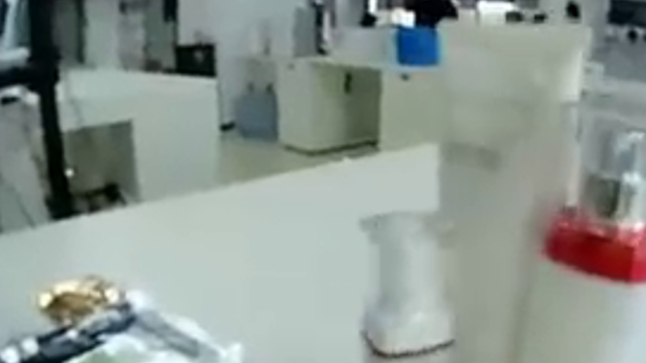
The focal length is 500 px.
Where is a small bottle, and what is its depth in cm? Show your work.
Position in the image: (409, 321)
Endpoints: (364, 349), (452, 349)
Span in the image = 452 - 364 = 88 px
Real span ≈ 2.9 cm
Depth = focal length · real span / span in the image = 500 · 2.9 / 88 = 16.5 cm
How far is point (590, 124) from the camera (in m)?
0.135
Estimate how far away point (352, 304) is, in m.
0.354
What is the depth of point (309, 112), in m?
3.619
